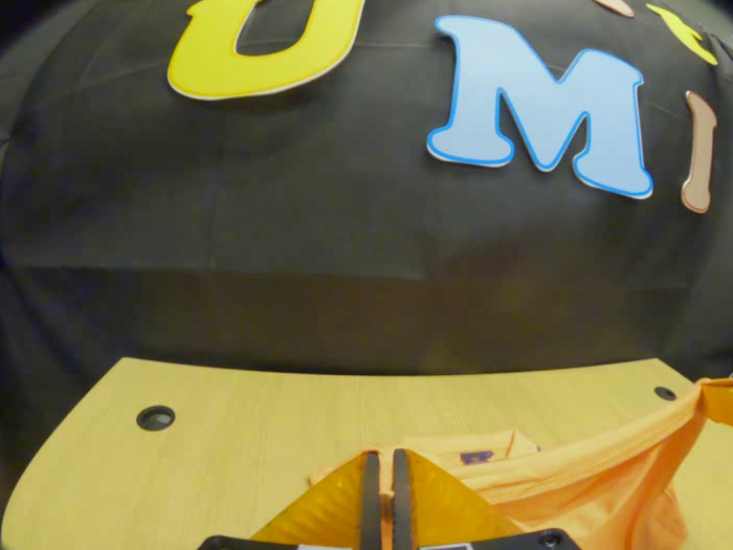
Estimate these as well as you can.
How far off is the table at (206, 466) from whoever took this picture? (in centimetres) Seen from the camera, the table at (206, 466) lies at a depth of 29.2 centimetres.
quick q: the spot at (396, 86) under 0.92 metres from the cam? Yes.
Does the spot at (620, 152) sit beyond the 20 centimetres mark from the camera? Yes.
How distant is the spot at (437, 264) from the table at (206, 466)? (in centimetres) The distance from the table at (206, 466) to the spot at (437, 264) is 42.7 centimetres.
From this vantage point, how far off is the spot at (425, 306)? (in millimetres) The depth of the spot at (425, 306) is 489 millimetres.
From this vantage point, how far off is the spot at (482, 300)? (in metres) The spot at (482, 300) lies at roughly 0.487 metres from the camera.
